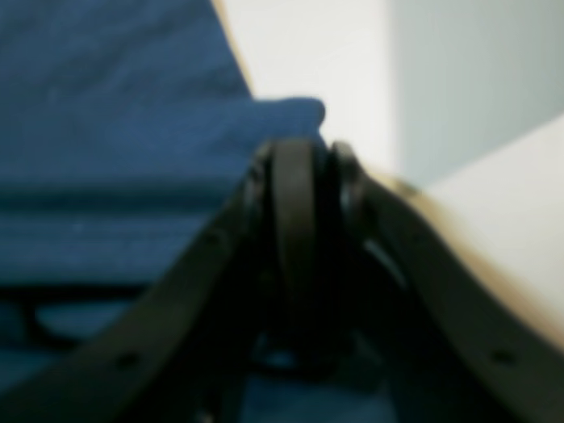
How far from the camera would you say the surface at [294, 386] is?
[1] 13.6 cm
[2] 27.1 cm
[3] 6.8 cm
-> 1
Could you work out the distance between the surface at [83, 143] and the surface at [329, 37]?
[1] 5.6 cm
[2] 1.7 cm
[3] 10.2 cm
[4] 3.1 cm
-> 3
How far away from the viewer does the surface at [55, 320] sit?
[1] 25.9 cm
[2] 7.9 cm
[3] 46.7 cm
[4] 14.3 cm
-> 4
